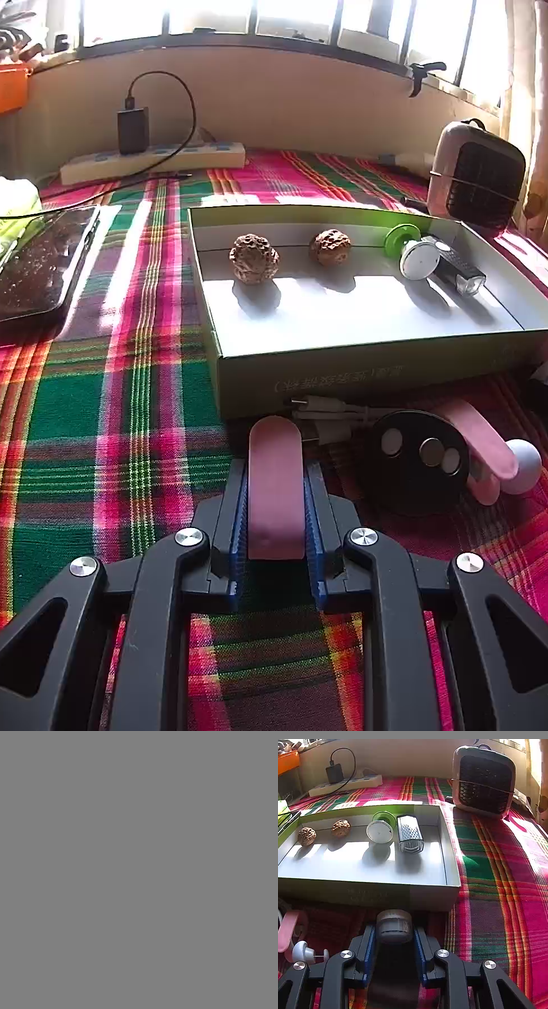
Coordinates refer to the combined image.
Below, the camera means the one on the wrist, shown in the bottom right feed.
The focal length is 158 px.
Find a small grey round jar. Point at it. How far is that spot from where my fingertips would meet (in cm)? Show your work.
Where the fingertips would meet: pixel (393, 927), depth ≈ 12.9 cm
Small grey round jar: pixel (394, 926), depth ≈ 10.5 cm
Forward = object depth − fingertip depth = 10.5 − 12.9 = -2.4 cm
Right of the fingertips ≈ 0.0 cm
Down from the fingertips ≈ -0.8 cm
Distance = √(forward² + right² + down²) = √((-2.4)² + 0.0² + (-0.8)²) = 2.5 cm
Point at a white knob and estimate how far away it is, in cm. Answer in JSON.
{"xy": [301, 951], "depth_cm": 9.7}
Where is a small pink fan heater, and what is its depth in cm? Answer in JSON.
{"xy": [483, 781], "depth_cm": 19.2}
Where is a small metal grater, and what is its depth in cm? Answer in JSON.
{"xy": [410, 836], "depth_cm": 17.0}
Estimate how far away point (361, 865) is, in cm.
17.9
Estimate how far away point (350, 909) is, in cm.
14.5
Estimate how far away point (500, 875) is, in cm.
15.4
